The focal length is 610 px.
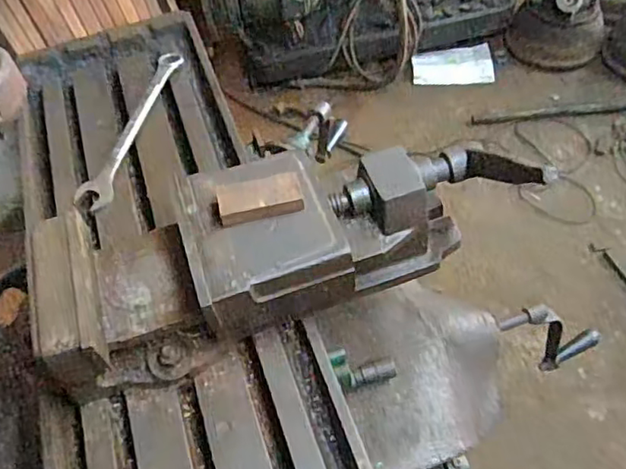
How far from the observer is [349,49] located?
6.739 ft

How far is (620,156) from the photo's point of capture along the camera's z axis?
1.844 metres

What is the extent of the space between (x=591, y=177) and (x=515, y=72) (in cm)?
54.1

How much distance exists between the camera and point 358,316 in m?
0.767

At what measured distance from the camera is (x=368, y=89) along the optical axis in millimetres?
2109

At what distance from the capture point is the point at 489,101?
2.040 meters

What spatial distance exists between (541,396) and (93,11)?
4.806ft

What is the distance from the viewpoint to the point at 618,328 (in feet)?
5.055

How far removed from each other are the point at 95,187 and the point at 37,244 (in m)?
0.191

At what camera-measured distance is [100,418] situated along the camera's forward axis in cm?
54.7

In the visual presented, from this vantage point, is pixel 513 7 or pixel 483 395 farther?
pixel 513 7

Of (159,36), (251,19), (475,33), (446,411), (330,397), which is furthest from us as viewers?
(475,33)

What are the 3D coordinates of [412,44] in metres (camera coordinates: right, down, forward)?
(0.338, -0.644, 2.074)

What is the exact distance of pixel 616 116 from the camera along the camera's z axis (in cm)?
191.6

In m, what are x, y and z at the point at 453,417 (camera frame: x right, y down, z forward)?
(0.164, 0.213, 0.713)

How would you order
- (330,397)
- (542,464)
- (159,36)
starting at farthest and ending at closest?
(542,464) > (159,36) > (330,397)

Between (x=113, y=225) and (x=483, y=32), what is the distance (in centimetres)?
185.4

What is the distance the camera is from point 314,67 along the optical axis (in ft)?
6.706

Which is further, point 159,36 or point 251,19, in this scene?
point 251,19

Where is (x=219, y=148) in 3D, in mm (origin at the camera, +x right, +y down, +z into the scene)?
(-118, -109, 778)

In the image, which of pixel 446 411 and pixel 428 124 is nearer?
pixel 446 411

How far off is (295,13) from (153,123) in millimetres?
1299

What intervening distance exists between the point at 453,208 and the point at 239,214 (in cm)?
128.5
